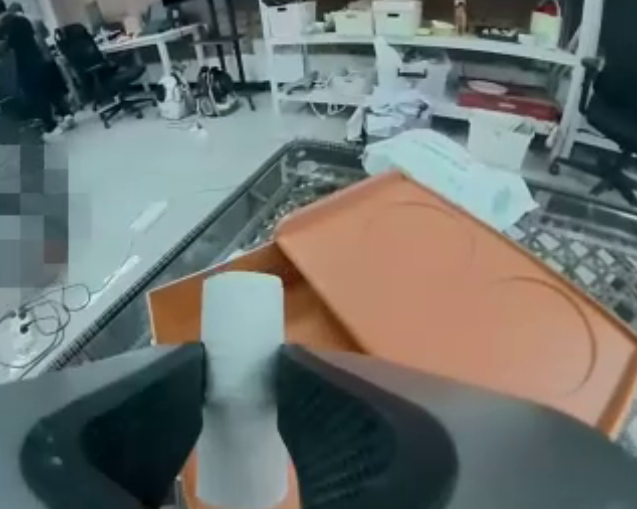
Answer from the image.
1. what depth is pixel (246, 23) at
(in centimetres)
Maybe 230.7 centimetres.
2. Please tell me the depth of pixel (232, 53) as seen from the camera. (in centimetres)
Estimated at 252.9 centimetres.
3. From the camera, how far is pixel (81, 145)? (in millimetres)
The camera is 2138 millimetres from pixel (81, 145).
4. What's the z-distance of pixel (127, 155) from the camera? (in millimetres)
Roughly 1931 millimetres from the viewpoint.
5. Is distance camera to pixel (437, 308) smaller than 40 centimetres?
Yes
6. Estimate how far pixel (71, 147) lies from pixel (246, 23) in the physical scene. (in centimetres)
Best guess: 212.1 centimetres.
